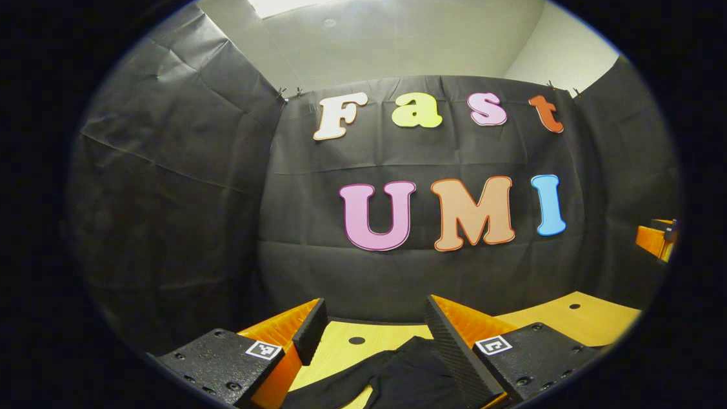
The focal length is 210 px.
Input: Find a black cloth wall and give the pixel.
Output: (411, 276)
